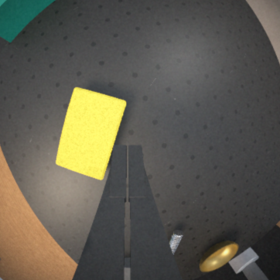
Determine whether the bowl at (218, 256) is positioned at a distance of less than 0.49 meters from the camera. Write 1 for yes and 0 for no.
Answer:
1
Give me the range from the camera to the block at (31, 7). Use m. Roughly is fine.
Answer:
0.11 meters
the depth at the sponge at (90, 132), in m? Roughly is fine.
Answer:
0.14 meters
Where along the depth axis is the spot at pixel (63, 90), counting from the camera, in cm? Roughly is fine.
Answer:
15 centimeters
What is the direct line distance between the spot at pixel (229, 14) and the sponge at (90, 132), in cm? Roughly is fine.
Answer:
30 centimeters
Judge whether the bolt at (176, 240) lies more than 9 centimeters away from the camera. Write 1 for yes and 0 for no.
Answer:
1
